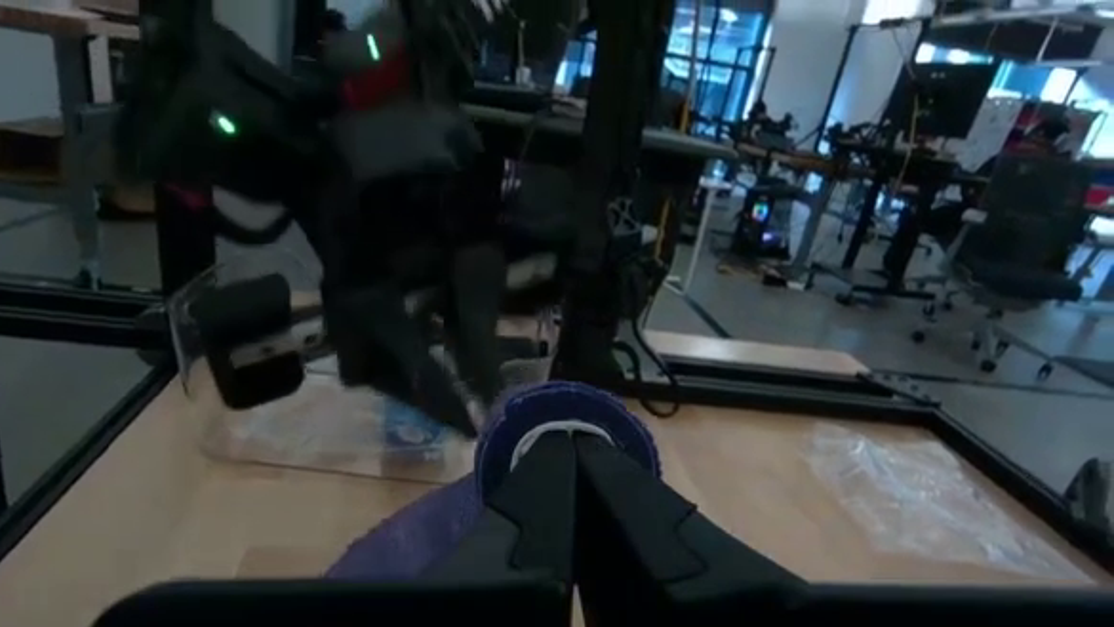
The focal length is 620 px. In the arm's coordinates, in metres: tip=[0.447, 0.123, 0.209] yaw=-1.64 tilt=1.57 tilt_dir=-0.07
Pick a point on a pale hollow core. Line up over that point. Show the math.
Pale hollow core: pixel (555, 429)
Where the gripper would land: (570, 450)
Error right in the picture: about -0.004 m
Error up in the picture: about -0.004 m
Picture right, in the arm's axes = (cos(yaw), sin(yaw)) = (cos(-1.64), sin(-1.64)) = (-0.069, -0.998)
Picture up, in the arm's axes = (-sin(yaw), cos(yaw)) = (0.998, -0.069)
Move = error right * picture right + error up * picture up = -0.004 * (-0.069, -0.998) + (-0.004) * (0.998, -0.069) = (-0.004, 0.004) m
Target = tip + move = (0.447, 0.123) + (-0.004, 0.004) = (0.443, 0.127) m
Length of the move = sqrt((-0.004)^2 + 0.004^2) = 0.006 m
Lined up before moving (within 0.02 m)? 0.006 < 0.02, so yes
